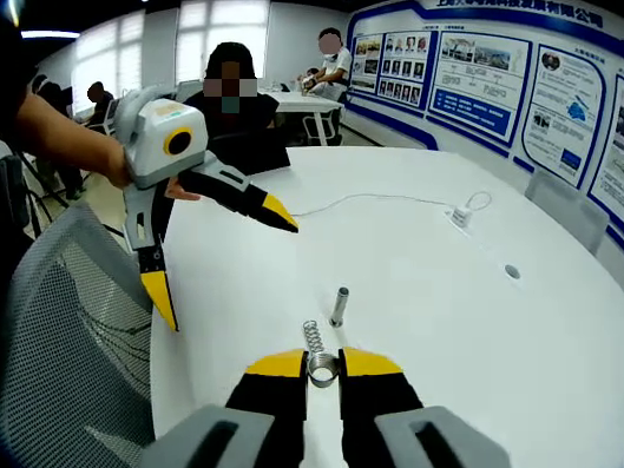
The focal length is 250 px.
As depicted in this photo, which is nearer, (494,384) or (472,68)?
(494,384)

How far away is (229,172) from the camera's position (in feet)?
0.796

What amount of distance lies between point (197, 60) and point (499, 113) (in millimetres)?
4414

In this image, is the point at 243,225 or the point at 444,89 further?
the point at 444,89

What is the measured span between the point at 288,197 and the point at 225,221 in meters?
0.147

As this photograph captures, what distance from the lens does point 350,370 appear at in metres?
0.085

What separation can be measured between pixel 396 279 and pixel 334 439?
23.8cm

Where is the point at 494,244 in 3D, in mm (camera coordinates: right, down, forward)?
(398, 24, 436)

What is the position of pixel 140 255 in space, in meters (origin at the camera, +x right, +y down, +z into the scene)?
(-0.138, 0.017, 0.165)

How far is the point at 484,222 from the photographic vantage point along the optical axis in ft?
1.673

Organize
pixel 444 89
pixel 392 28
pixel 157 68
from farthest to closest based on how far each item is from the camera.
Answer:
pixel 157 68 > pixel 392 28 > pixel 444 89

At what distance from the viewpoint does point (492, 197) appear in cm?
65.5

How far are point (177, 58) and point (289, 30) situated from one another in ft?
6.621

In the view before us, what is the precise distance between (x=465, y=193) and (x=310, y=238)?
1.726 feet

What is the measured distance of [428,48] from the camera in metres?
2.087

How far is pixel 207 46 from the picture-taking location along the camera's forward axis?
3.049 m

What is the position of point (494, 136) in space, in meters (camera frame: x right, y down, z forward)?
(1.677, -0.912, 1.705)

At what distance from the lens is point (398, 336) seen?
26.7 cm

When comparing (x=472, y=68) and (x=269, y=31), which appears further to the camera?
(x=269, y=31)

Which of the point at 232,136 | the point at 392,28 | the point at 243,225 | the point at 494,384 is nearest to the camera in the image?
the point at 494,384

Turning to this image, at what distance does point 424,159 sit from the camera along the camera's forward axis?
2.806ft

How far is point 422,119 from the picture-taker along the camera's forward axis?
2595 mm

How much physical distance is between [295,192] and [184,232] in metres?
0.252
